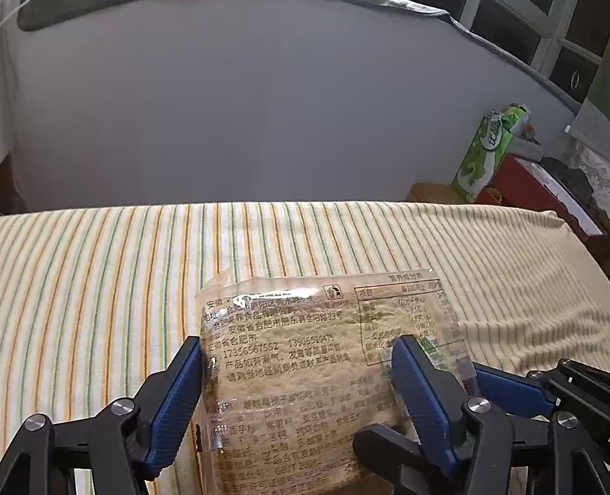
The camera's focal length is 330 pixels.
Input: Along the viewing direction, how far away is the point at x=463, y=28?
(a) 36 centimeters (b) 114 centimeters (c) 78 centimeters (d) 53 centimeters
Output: (d) 53 centimeters
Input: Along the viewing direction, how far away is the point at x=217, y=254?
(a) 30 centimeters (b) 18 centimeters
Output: (b) 18 centimeters
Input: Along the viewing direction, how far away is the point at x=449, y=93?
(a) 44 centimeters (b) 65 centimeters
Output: (b) 65 centimeters
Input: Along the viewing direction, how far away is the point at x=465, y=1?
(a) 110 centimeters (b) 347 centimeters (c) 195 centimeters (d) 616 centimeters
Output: (a) 110 centimeters
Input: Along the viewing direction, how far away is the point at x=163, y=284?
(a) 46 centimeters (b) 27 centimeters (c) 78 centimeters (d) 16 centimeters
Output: (d) 16 centimeters
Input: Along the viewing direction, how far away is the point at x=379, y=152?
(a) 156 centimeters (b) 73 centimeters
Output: (b) 73 centimeters
